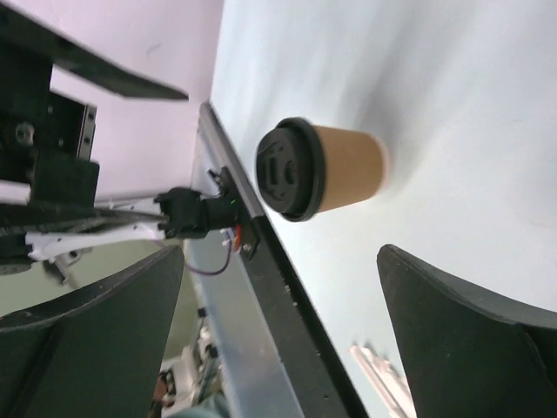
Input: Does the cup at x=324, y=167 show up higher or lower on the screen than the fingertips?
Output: The cup at x=324, y=167 is higher in the shot.
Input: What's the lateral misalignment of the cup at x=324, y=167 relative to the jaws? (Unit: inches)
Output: 1.3 inches to the right, roughly.
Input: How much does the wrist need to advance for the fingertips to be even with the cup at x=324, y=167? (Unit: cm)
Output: 10.8 centimetres or so.
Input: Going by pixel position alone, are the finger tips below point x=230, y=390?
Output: No.
